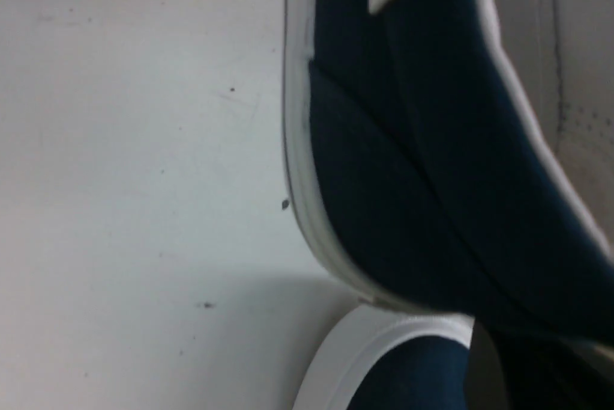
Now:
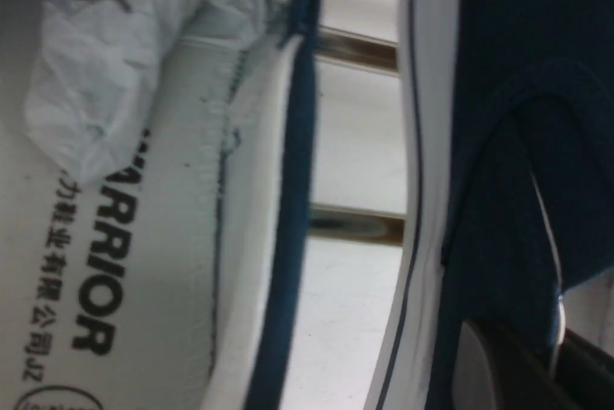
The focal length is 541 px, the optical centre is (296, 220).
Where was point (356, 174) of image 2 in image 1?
out of view
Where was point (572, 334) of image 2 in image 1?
on the gripper
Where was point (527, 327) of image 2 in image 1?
on the gripper
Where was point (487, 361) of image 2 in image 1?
on the gripper
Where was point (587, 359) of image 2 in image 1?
on the gripper
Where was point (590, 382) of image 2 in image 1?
on the gripper
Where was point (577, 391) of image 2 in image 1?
on the gripper
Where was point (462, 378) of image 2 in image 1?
on the gripper
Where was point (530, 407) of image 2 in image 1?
on the gripper
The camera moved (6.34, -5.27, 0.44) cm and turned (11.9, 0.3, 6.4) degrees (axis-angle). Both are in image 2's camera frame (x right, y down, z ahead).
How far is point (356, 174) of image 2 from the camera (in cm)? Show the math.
Match in image 1: out of view, so can't triangulate
Estimated depth ≈ 24.7 cm
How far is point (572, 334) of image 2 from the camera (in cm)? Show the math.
Match in image 1: it moves with the camera, so can't triangulate
Estimated depth ≈ 10.3 cm
